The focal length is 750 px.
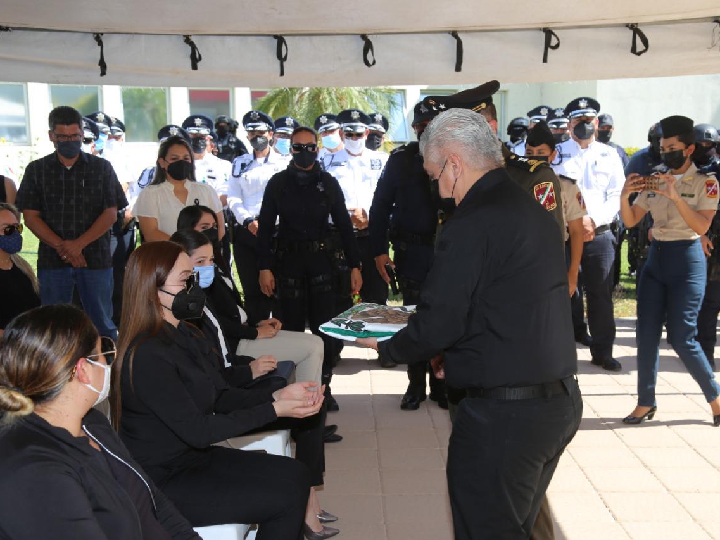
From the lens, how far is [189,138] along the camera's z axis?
837 centimetres

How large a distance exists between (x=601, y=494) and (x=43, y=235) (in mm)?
4358

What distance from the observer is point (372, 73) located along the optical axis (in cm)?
480

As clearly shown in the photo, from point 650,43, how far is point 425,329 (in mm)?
3003

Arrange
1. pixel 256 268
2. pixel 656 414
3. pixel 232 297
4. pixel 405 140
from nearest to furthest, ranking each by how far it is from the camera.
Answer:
pixel 232 297, pixel 656 414, pixel 256 268, pixel 405 140

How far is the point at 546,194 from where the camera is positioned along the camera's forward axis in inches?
137

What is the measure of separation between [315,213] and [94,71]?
1.77 metres

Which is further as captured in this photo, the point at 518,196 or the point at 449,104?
the point at 449,104

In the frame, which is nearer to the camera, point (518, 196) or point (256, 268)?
point (518, 196)

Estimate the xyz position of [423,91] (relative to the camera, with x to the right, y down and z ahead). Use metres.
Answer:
(1.86, -5.24, 21.86)

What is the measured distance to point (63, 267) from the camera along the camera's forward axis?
591 cm

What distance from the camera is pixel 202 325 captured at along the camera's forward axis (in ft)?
12.2

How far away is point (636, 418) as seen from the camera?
17.1 ft

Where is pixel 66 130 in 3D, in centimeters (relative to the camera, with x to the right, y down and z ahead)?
(-225, -107, 573)

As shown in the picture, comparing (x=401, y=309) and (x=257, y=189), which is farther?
(x=257, y=189)

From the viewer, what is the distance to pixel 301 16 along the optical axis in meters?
4.21

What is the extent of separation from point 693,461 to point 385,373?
8.93 feet

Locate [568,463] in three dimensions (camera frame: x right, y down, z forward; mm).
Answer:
(1284, 1194, 4584)

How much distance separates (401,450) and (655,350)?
1.89 m

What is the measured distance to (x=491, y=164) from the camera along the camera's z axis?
8.18 feet

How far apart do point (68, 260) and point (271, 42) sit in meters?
2.43

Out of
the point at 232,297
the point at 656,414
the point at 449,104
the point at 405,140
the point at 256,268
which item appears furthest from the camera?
the point at 405,140

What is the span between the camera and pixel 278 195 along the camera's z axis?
218 inches
